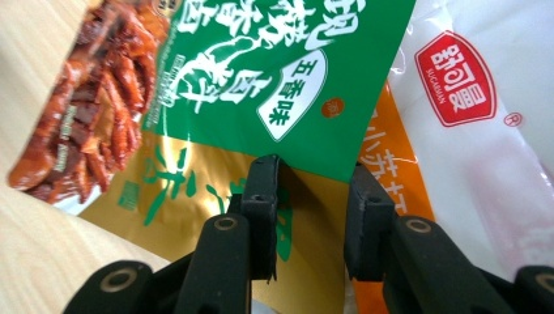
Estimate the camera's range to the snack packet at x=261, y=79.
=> About 0.129 metres.
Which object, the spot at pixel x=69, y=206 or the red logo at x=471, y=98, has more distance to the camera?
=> The spot at pixel x=69, y=206.
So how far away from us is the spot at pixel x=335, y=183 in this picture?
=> About 0.091 metres.
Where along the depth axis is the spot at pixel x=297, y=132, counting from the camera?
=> About 0.108 metres.
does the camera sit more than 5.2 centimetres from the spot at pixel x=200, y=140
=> Yes.
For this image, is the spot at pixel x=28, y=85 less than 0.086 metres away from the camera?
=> No.
